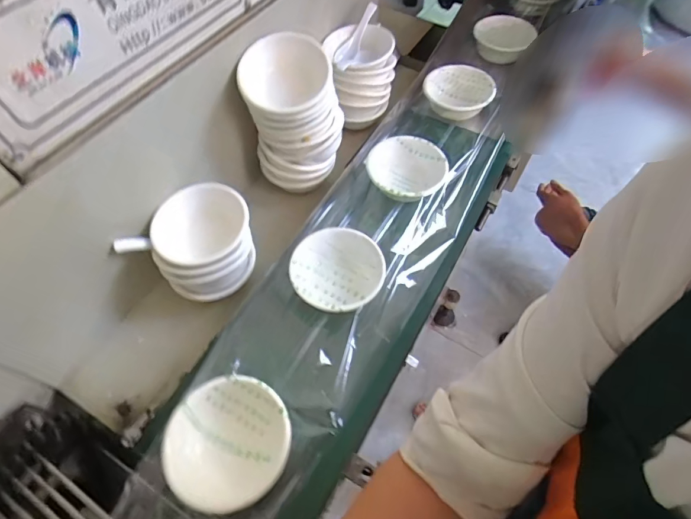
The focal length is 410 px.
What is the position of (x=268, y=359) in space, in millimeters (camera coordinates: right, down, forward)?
(-87, 115, 470)

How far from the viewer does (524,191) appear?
1502mm

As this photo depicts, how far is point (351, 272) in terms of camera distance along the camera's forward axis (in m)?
0.48

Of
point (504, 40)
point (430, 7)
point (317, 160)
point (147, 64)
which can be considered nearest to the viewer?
point (147, 64)

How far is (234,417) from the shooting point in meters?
0.39

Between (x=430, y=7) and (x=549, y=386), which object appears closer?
(x=549, y=386)

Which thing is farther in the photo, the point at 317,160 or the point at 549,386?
the point at 317,160

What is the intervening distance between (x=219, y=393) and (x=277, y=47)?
401mm

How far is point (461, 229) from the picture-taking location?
1.799 feet

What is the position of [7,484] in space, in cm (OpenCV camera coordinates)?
(-32.9, 22.0, 41.1)

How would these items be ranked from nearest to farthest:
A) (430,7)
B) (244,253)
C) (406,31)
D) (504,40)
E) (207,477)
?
(207,477)
(244,253)
(504,40)
(406,31)
(430,7)

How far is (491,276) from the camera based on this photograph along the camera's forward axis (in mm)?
1465

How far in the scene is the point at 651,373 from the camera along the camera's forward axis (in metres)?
0.19

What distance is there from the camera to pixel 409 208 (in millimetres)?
556

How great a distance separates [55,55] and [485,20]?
0.67m

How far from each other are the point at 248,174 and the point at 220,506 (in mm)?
421

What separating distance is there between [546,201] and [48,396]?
1.09 meters

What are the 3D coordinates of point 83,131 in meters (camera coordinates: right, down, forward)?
(-0.244, -0.119, 0.390)

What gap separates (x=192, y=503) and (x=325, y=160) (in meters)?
0.44

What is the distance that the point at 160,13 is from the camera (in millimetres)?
414

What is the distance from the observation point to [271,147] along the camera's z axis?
22.04 inches

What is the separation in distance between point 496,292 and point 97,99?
53.71 inches

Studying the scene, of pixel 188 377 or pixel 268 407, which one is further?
pixel 188 377
